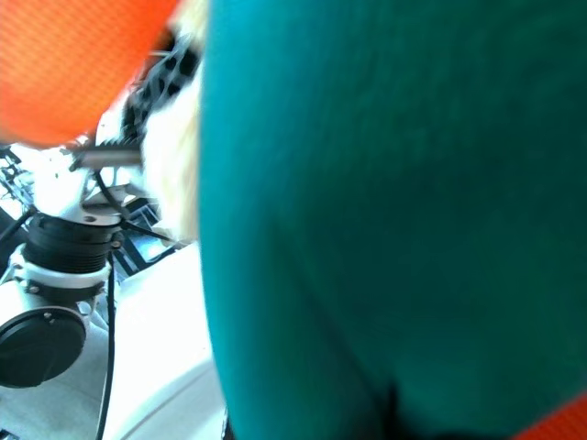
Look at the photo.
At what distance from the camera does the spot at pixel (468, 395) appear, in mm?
I'd estimate 67 millimeters.
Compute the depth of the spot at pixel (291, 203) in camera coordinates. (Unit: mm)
The depth is 62 millimeters.
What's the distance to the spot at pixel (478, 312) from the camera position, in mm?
The spot at pixel (478, 312) sits about 61 millimeters away.
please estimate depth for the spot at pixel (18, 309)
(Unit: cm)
Around 24.7 centimeters.
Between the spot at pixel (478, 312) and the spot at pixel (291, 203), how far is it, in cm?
About 3.7 centimeters.
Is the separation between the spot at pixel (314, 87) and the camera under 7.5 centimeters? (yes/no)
Yes.
